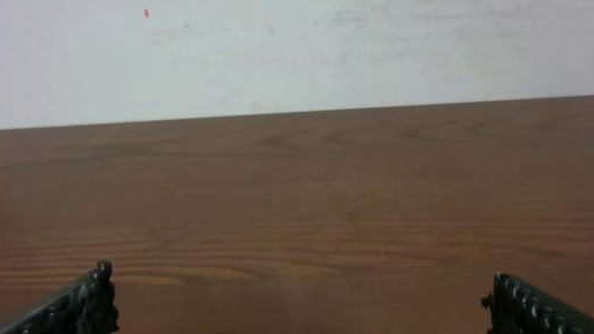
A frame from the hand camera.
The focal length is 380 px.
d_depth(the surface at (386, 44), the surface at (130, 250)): 211 millimetres
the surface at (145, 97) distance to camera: 603 millimetres
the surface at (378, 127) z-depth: 560 millimetres
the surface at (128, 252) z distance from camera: 360 millimetres
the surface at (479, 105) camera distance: 615 millimetres
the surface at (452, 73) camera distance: 603 millimetres
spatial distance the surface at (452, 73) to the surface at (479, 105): 72 millimetres
